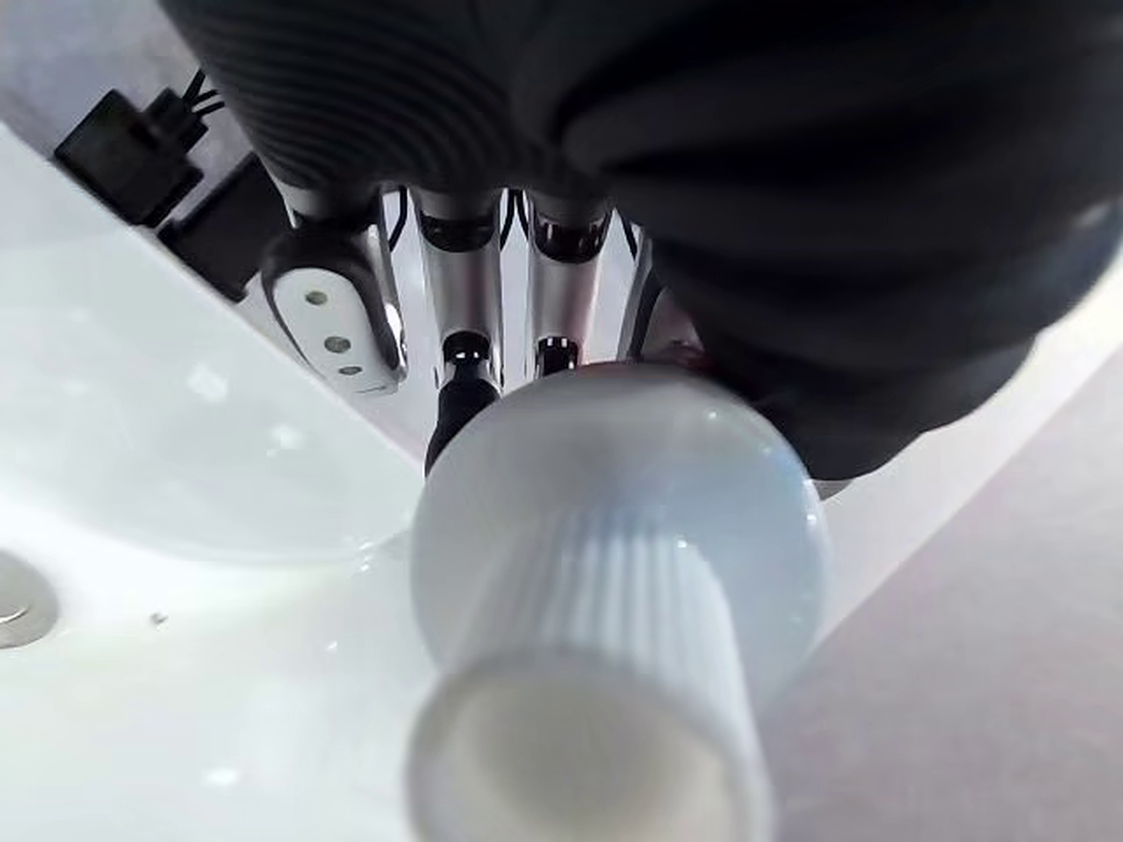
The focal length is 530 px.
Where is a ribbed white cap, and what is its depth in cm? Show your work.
Position in the image: (586, 718)
Endpoints: (444, 677), (743, 677)
Span in pixels = 743 - 444 = 299 px
Actual span ≈ 3.2 cm
Depth = focal length * actual span / span in pixels = 530 * 3.2 / 299 = 5.7 cm
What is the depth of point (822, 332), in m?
0.063
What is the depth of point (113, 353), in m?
0.253
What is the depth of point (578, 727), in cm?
5.3
